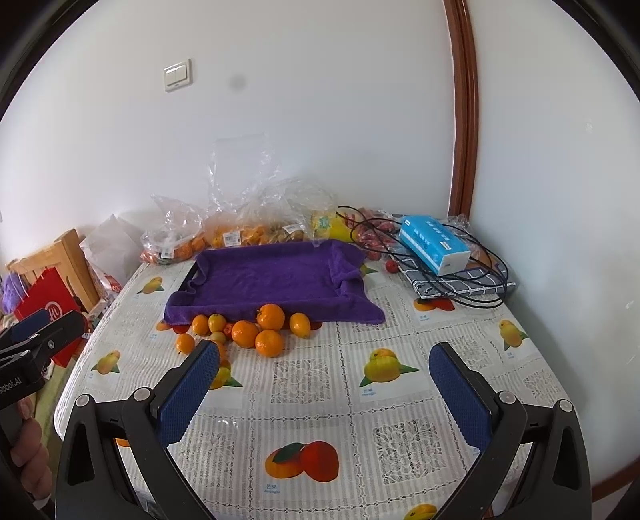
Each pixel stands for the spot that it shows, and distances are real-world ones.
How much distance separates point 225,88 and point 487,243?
0.83 meters

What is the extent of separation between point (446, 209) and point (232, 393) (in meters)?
0.77

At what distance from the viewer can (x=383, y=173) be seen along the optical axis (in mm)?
652

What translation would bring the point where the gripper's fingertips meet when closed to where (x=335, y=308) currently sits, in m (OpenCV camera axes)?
(0.015, 0.023, 0.263)

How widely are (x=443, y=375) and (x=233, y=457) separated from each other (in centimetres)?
26.4

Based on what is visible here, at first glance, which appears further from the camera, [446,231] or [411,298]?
[446,231]

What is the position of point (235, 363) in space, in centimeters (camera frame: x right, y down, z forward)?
(-13.5, 13.8, 33.4)

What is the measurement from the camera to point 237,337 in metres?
0.34

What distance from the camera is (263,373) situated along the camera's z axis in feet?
1.05

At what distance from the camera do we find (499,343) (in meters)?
0.32

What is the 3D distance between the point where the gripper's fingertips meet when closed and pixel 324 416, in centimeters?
19.4

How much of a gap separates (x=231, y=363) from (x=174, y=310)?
15.3 cm

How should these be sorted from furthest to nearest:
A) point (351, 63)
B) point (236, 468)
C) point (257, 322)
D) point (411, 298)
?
point (351, 63) → point (411, 298) → point (257, 322) → point (236, 468)

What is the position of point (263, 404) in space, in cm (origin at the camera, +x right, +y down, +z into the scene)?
(-7.9, 17.1, 27.7)

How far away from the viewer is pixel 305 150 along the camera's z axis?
606 mm

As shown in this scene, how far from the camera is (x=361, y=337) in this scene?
1.215 ft

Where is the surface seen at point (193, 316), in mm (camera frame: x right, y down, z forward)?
(-231, 78, 384)

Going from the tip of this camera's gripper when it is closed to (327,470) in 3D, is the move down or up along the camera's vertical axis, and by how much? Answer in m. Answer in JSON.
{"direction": "down", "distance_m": 0.182}

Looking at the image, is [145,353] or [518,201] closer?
[145,353]

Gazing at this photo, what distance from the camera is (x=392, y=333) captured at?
37.1cm

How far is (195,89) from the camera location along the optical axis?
1.536ft

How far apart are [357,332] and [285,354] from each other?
117 millimetres

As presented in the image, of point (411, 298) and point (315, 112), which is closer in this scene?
point (411, 298)

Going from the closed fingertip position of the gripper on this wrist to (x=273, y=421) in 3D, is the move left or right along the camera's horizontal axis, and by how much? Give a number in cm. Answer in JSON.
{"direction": "left", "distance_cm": 6.4}

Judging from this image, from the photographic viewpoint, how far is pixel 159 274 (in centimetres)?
53.6

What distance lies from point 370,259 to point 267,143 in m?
0.36

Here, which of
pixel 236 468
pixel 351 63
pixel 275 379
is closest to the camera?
pixel 236 468
